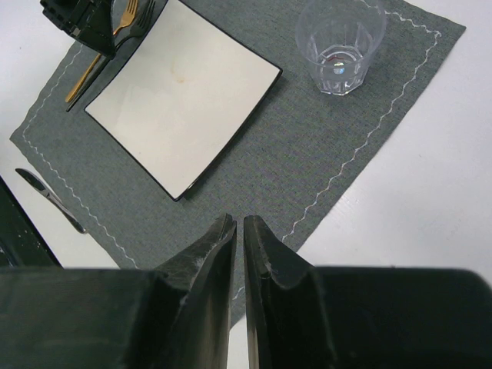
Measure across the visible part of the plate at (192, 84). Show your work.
Physical span ≈ 21.1 cm
Edge pixels: (133, 156), (227, 34)
Apparent span = √((227 - 133)² + (156 - 34)²) = 154 px
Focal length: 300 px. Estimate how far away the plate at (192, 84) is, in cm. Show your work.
Distance = focal length × physical span / apparent span = 300 × 21.1 / 154 = 41.1 cm
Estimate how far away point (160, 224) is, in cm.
41.4
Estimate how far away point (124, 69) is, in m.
0.450
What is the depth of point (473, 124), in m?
0.319
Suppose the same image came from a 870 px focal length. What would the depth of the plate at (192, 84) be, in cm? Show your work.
Distance = focal length × physical span / apparent span = 870 × 21.1 / 154 = 119.2 cm
